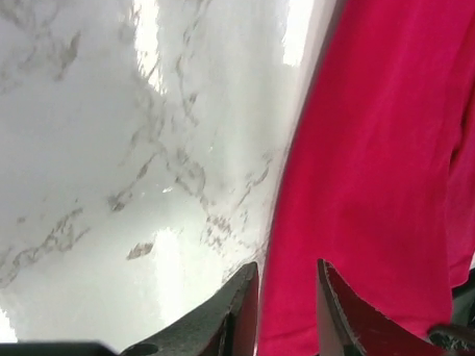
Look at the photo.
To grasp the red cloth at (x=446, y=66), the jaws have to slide right.
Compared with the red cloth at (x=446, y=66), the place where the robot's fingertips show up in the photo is lower.
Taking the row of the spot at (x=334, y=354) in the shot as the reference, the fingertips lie above it.
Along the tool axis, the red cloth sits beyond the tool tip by 0.108m.
